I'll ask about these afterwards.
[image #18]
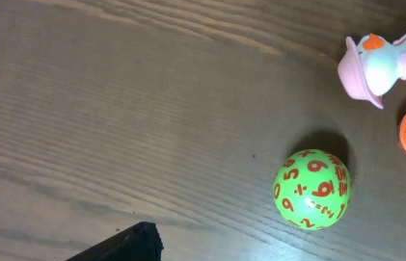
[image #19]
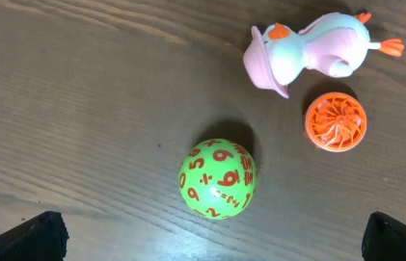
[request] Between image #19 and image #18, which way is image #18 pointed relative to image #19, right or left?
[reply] left
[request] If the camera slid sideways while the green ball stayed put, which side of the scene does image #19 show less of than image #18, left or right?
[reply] left
